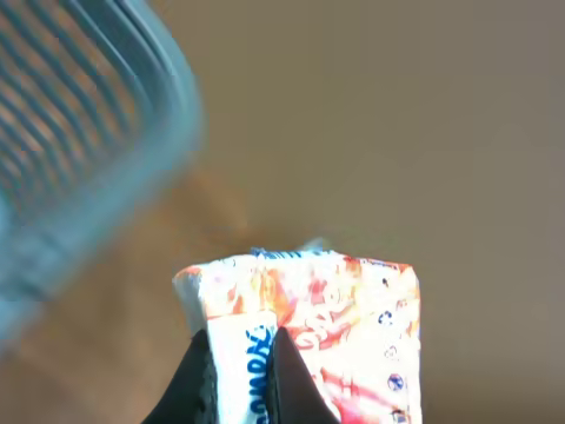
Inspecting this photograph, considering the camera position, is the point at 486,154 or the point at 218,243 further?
the point at 218,243

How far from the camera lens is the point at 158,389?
443 millimetres

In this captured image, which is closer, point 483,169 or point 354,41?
point 354,41

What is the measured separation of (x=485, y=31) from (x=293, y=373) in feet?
1.49

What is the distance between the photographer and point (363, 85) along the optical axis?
480mm

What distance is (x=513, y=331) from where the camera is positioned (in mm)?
658

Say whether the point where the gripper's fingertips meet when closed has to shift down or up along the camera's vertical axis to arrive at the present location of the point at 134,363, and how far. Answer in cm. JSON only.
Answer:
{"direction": "down", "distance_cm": 14.3}

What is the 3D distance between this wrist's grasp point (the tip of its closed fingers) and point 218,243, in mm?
517

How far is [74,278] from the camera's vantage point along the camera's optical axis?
41.6cm

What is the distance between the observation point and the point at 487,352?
0.71 m

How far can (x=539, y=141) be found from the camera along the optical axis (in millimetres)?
463

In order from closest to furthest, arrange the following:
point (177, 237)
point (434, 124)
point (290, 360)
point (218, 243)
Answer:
point (290, 360) < point (434, 124) < point (177, 237) < point (218, 243)

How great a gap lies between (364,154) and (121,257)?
0.35m

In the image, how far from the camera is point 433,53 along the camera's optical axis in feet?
1.43

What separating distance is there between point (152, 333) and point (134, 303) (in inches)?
1.73

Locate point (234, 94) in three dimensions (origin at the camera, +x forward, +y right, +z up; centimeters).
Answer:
(54.0, -6.9, 16.7)

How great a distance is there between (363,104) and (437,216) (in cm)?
19.8

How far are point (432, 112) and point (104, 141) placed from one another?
1.243ft

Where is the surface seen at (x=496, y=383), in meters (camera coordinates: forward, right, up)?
(0.758, 0.404, -0.326)

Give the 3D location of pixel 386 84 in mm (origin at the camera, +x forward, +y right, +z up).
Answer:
(471, 124, 153)

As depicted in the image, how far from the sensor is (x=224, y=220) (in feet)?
2.07

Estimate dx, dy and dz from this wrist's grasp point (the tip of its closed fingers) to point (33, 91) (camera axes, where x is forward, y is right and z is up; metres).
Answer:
(0.179, -0.180, 0.126)

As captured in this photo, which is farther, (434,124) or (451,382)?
(451,382)

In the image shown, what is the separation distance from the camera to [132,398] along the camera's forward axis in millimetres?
414

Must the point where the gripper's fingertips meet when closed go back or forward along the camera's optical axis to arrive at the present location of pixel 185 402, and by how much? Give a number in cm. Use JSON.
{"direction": "back", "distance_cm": 3.5}

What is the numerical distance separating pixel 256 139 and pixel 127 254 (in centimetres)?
25.0

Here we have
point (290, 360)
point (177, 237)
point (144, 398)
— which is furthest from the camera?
point (177, 237)
